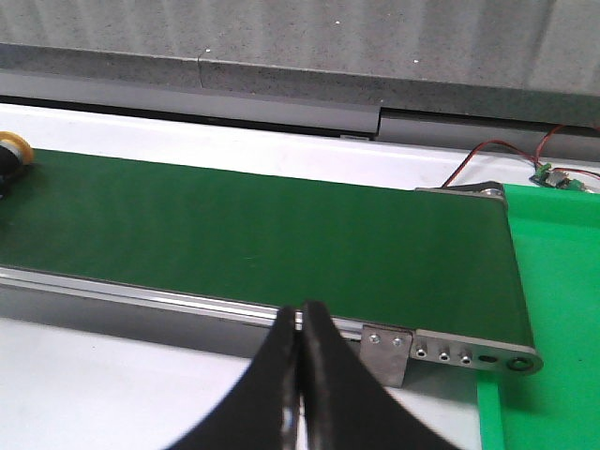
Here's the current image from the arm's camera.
**Question:** Distance of pixel (561,88) from the lens in cm?
**Answer:** The camera is separated from pixel (561,88) by 49.9 cm.

**Question:** Between pixel (324,22) and pixel (326,350), which is further from where the shot was taken?
**Answer:** In this photo, of pixel (326,350) and pixel (324,22), the more distant one is pixel (324,22).

**Question:** What distance is pixel (311,89) from the camera at in cm?
**Answer:** The camera is separated from pixel (311,89) by 54.7 cm.

**Question:** Let me know the depth of pixel (95,267). (Unit: cm)
**Answer:** From the lens, pixel (95,267) is about 34.8 cm away.

**Question:** For this image, determine the depth of pixel (334,262). (Unit: cm)
**Answer:** Pixel (334,262) lies at roughly 35.2 cm from the camera.

**Question:** If I drew a straight line from pixel (324,22) to pixel (326,350), how long would it be in cm?
**Answer:** The distance from pixel (324,22) to pixel (326,350) is 62.9 cm.

**Question:** depth of pixel (275,364)
(Unit: cm)
**Answer:** The z-distance from the camera to pixel (275,364) is 8.4 cm.

